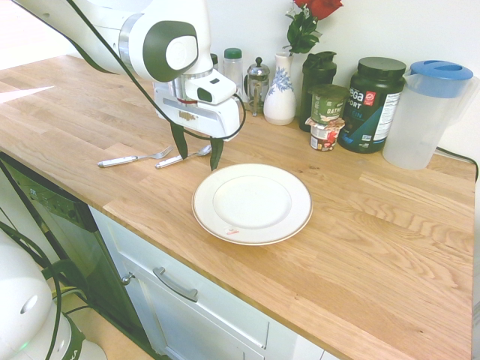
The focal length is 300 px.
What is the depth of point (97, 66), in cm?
47.7
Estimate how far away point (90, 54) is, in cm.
45.5
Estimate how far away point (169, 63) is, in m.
0.425
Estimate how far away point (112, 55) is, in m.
0.438
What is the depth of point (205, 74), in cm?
52.8
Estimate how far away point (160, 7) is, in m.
0.423
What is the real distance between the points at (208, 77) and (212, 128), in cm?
9.5
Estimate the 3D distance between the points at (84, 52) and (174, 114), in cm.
20.0
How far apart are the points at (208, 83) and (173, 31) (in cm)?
12.3
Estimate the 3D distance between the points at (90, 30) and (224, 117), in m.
0.242
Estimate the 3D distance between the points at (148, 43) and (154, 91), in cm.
21.6
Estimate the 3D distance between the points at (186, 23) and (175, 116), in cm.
21.3
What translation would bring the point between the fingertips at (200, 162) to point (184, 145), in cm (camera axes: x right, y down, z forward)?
-3.6, -3.8, -0.5
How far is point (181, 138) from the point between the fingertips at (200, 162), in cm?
6.9
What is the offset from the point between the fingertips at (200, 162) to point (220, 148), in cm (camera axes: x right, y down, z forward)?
5.0, -2.7, -5.4
